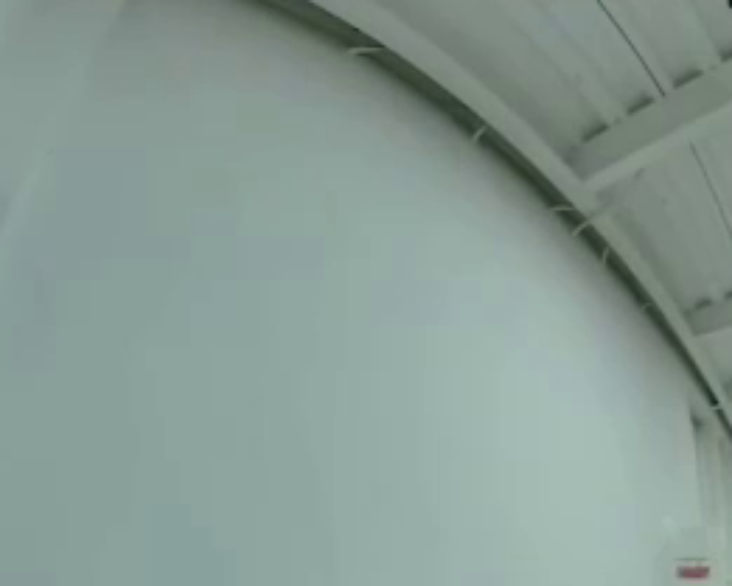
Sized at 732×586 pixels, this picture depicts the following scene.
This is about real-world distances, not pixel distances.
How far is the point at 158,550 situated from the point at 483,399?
80.7 cm

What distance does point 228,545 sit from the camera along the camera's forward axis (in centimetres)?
49.8

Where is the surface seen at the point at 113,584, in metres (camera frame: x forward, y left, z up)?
(0.376, 0.310, -0.353)

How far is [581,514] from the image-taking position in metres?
1.15

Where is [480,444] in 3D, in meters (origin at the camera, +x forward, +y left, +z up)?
(0.949, -0.275, -0.327)

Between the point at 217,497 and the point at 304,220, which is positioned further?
the point at 304,220

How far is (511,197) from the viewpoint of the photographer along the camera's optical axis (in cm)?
159.5

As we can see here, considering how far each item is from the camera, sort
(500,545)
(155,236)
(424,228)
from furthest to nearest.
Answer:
(424,228) > (500,545) > (155,236)

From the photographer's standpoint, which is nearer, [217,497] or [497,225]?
[217,497]

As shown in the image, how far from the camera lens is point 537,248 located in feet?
5.11

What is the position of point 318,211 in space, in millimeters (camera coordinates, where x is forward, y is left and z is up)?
(920, 93, 169)

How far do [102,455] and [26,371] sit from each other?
6.16 inches

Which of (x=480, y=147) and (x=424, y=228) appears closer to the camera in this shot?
(x=424, y=228)

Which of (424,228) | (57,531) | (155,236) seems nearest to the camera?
(57,531)

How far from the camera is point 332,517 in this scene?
2.058ft

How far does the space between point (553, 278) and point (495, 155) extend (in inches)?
19.17

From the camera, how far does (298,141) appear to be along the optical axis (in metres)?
0.99

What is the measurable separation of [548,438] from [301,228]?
863 millimetres

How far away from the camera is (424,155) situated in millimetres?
1320

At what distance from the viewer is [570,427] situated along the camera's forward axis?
1.26m

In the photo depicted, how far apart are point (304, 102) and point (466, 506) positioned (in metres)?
1.00

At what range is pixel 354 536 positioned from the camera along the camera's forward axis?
63.8 cm

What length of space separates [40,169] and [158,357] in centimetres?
37.7
